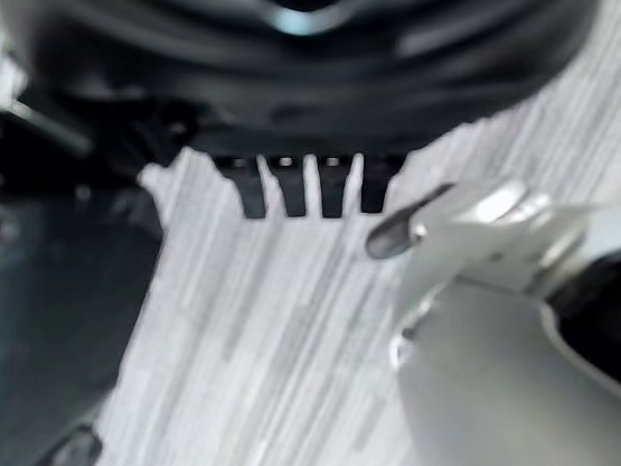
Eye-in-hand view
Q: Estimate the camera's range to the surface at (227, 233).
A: 0.616 m
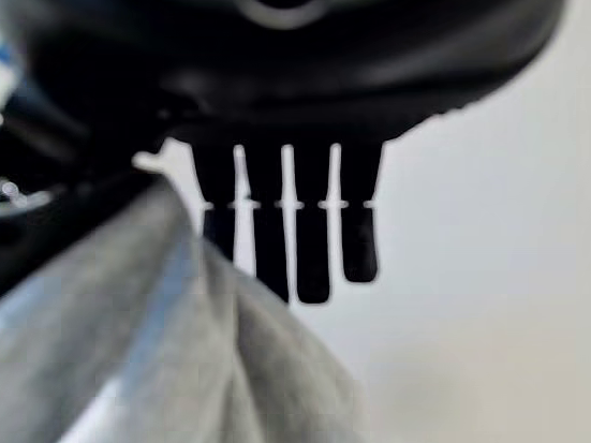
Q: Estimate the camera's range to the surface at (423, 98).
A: 0.064 m
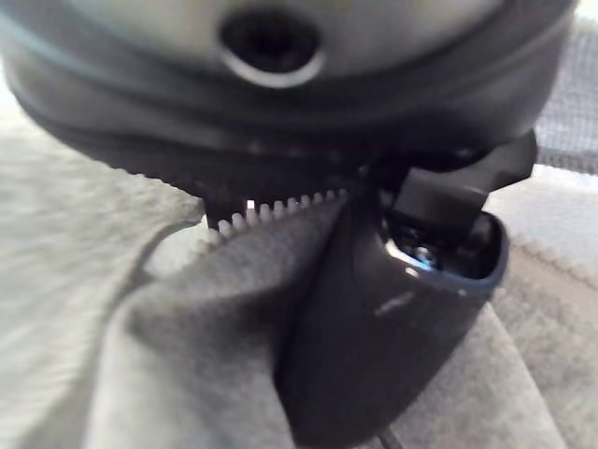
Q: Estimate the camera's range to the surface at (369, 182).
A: 0.072 m
